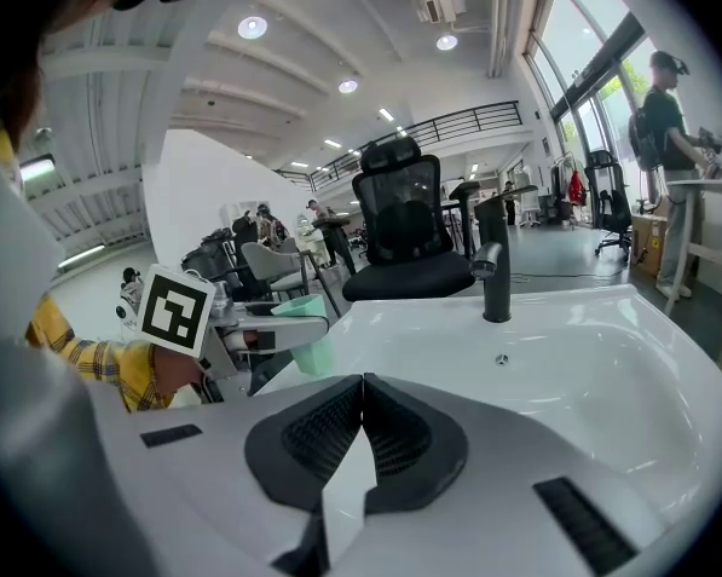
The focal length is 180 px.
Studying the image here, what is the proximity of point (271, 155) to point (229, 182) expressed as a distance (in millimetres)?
3904

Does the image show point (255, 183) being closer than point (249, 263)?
No

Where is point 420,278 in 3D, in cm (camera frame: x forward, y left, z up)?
(61.3, -20.5, 3.3)

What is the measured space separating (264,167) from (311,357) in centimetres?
486.7

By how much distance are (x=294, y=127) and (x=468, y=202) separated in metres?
7.163

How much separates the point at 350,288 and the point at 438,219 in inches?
23.94

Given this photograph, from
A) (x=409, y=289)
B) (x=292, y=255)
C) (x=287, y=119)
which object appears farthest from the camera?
(x=287, y=119)

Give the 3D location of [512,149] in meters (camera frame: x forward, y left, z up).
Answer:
(3.443, -4.267, 3.911)

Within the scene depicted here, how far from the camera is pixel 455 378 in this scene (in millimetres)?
182

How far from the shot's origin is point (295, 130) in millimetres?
4865

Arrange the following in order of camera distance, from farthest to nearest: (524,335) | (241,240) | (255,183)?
(255,183), (241,240), (524,335)

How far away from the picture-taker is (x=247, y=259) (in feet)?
3.865

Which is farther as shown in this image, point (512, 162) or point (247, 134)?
point (247, 134)

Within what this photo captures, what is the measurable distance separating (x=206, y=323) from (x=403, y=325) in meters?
0.276

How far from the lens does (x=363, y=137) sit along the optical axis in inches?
205.93

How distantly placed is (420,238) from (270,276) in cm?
103.3

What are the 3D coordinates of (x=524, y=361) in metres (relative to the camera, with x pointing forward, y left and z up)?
(0.161, -0.189, -0.086)

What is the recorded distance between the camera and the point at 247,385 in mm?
169

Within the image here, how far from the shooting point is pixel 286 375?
10.13 inches

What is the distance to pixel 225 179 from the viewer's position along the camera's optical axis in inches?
104.59

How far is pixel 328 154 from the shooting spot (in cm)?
562.4

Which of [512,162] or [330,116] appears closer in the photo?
[512,162]

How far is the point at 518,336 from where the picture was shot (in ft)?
0.644
